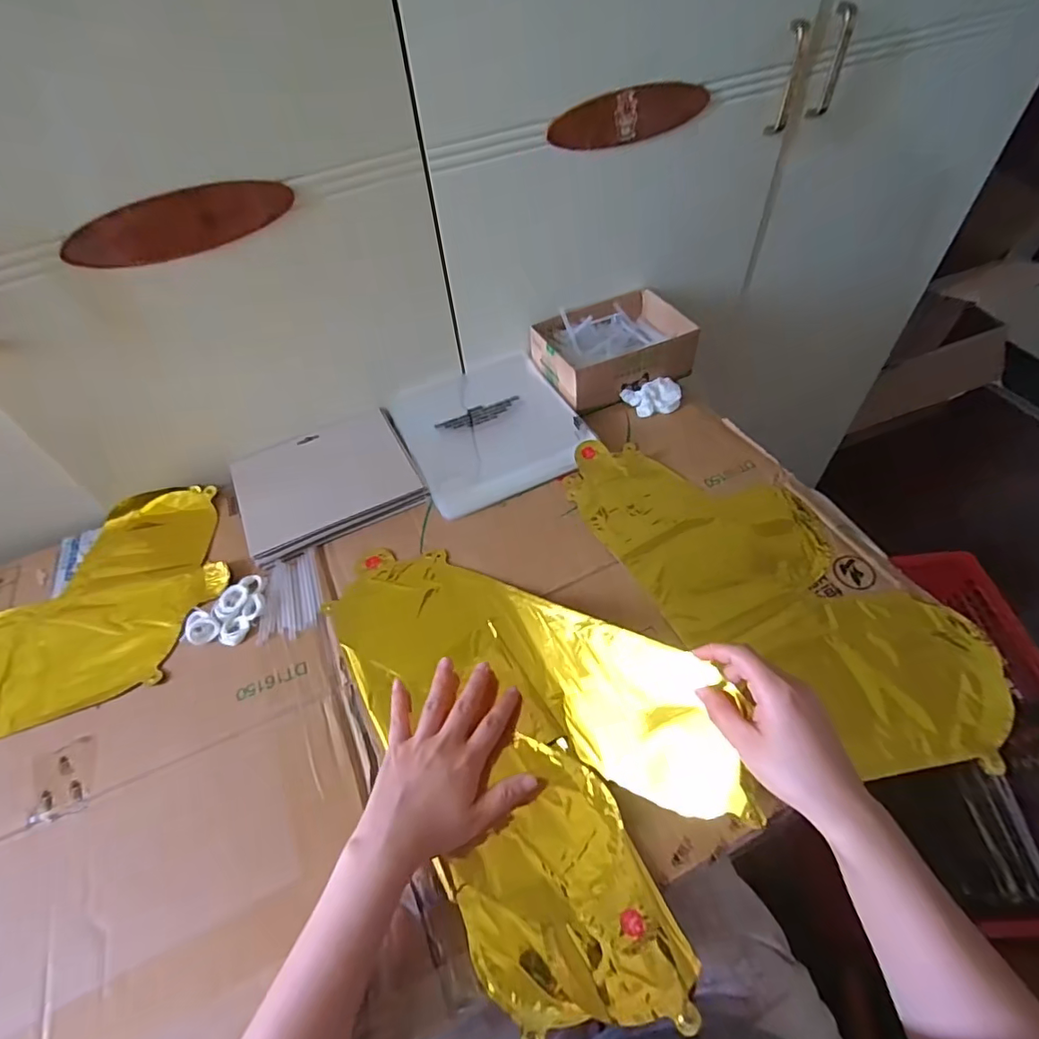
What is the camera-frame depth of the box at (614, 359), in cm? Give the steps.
Edges: (544, 378), (694, 322)
Physical size across the line of sight ≈ 21.0 cm
Size in pixels = √((694 − 544)² + (378 − 322)²) = 160 px
Focal length ≈ 530 px
Depth = focal length × physical size / size in pixels = 530 × 21.0 / 160 = 69.6 cm
